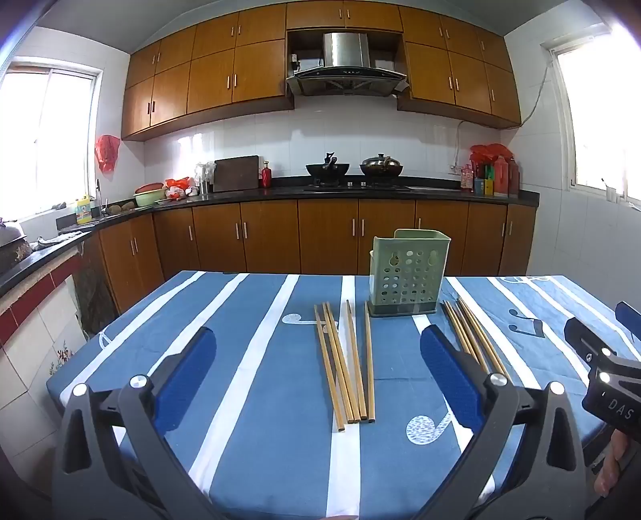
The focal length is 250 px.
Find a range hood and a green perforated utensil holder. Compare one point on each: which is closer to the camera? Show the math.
Range hood: pixel (346, 64), depth ≈ 137.6 cm
Green perforated utensil holder: pixel (406, 276), depth ≈ 38.9 cm
Compare the depths: 38.9 < 137.6
Closer to the camera: green perforated utensil holder
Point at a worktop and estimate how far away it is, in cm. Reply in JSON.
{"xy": [248, 360], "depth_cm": 31.0}
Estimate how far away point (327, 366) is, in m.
0.298
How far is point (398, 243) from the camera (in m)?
0.365
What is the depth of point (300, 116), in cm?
179.9
